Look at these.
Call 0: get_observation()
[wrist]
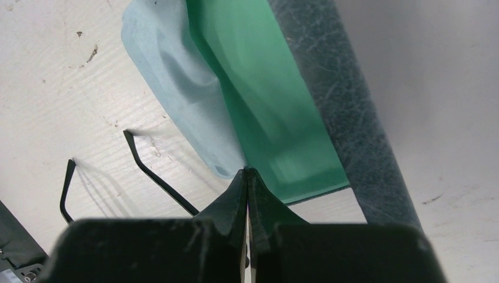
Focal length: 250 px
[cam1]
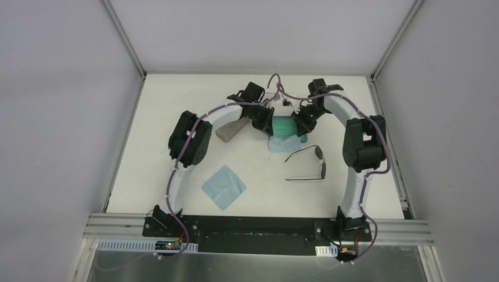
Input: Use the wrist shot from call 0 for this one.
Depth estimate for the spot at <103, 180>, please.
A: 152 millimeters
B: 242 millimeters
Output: B
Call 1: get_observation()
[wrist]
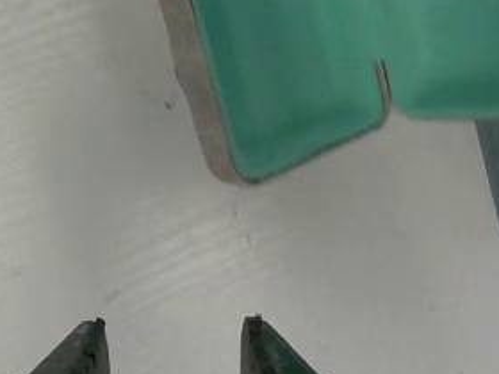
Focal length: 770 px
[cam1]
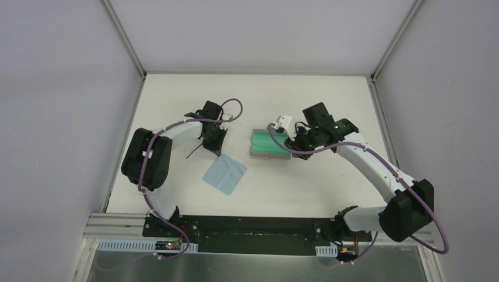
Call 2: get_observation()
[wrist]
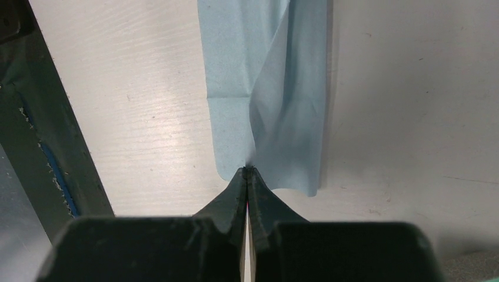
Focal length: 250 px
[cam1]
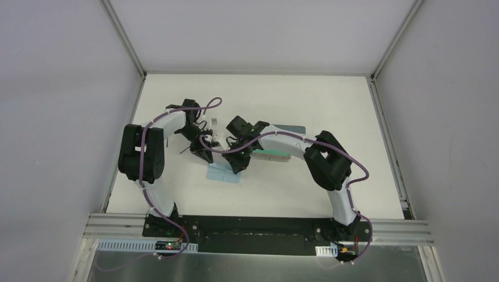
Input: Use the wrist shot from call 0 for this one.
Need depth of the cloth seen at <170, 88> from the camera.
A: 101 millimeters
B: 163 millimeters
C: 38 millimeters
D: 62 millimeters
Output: B
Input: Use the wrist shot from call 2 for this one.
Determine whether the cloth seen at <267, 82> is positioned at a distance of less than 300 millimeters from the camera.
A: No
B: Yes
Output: B
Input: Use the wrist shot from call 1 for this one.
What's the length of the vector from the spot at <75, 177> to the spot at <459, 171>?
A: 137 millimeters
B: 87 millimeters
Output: A
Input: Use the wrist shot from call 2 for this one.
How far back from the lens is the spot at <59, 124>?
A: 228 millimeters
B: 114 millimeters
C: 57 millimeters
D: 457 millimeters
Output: A
